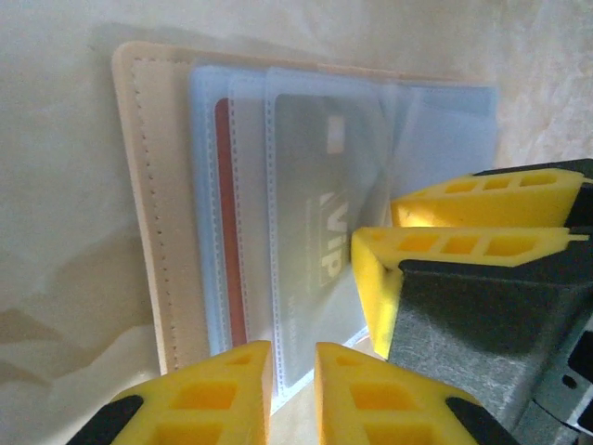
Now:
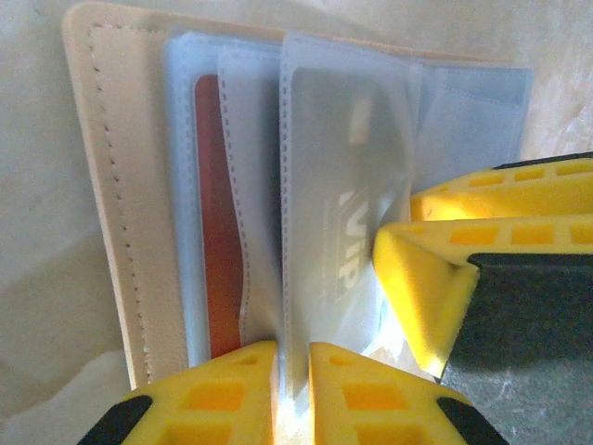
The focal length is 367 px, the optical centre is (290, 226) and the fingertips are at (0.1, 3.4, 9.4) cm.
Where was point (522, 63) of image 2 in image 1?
[488, 82]
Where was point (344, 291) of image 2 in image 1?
[328, 278]
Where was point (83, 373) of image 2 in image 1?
[116, 343]
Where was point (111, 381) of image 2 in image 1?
[139, 352]
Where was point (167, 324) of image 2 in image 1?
[191, 306]
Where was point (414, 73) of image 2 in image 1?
[388, 93]
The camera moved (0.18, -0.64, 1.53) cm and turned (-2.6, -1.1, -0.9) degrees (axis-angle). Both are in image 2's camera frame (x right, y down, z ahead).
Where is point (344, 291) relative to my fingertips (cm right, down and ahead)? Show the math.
Match in image 1: (328, 278)
Lens distortion: small
Without the rotation = (328, 278) rotated by (2.6, 1.1, 0.9) degrees = (334, 262)
Disparity in y = 262 - 291 = -29 px
Pixels from centre = 262 - 226 = 36 px
Depth = (focal length * move down - pixels from centre * move ahead) / disparity = (367 * (-0.64) - 36 * 1.53) / (-29) = (-234.88 - 55.08) / (-29) = -289.96 / (-29) = 10.0 cm
Right of the camera = (x - centre x) * depth / focal length = (344 - 290) * 10.0 / 367 = 1.5 cm
Down from the camera = (y - centre y) * depth / focal length = (291 - 226) * 10.0 / 367 = 1.8 cm
From the fingertips = (right, down, depth) - fingertips = (1.5, 1.8, 10.0) - (0.1, 3.4, 9.4) = (1.4, -1.6, 0.6) cm
Between the fingers? maybe
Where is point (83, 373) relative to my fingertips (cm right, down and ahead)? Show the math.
Match in image 1: (116, 343)
Lens distortion: small
Without the rotation = (116, 343) rotated by (2.6, 1.1, 0.9) degrees = (125, 321)
Disparity in y = 321 - 373 = -52 px
Pixels from centre = 321 - 226 = 95 px
Depth = (focal length * move down - pixels from centre * move ahead) / disparity = (367 * (-0.64) - 95 * 1.53) / (-52) = (-234.88 - 145.35) / (-52) = -380.23 / (-52) = 7.3 cm
Right of the camera = (x - centre x) * depth / focal length = (83 - 290) * 7.3 / 367 = -4.1 cm
Down from the camera = (y - centre y) * depth / focal length = (373 - 226) * 7.3 / 367 = 2.9 cm
From the fingertips = (right, down, depth) - fingertips = (-4.1, 2.9, 7.3) - (0.1, 3.4, 9.4) = (-4.2, -0.5, -2.1) cm
Between the fingers? maybe
